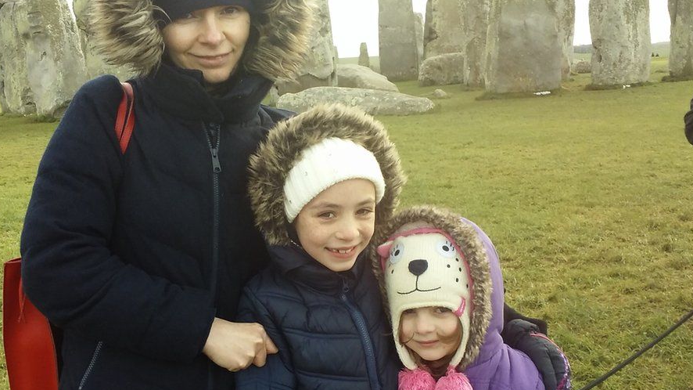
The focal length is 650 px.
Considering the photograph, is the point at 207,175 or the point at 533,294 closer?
the point at 207,175

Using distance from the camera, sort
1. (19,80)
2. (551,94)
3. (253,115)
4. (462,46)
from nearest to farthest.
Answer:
1. (253,115)
2. (551,94)
3. (19,80)
4. (462,46)

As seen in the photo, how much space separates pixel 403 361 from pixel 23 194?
19.0 ft

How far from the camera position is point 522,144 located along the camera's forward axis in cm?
755

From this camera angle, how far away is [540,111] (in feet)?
32.1

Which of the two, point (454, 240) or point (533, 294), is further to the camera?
point (533, 294)

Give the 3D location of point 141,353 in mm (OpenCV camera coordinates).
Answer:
(-428, 330, 1350)

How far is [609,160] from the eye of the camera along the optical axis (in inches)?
254

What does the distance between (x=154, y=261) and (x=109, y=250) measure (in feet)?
0.38

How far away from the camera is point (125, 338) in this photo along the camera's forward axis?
1309 mm

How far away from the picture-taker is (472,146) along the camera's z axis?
7590 mm

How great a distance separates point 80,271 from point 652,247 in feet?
12.3

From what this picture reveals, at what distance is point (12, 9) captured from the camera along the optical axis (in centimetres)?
1405

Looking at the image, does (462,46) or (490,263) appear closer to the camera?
(490,263)

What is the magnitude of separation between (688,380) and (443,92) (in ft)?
35.1

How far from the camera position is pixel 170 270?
142 cm

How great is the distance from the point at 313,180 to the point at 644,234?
11.7 ft

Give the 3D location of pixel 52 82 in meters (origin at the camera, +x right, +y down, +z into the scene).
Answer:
(-5.28, -2.02, 11.67)

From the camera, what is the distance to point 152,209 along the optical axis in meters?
1.39

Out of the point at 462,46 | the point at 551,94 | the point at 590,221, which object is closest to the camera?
the point at 590,221

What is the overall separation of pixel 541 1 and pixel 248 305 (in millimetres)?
10685

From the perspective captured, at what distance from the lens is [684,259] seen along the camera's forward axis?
3.88m

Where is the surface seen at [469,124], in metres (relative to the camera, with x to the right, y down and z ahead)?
(1.72, -0.98, 9.13)
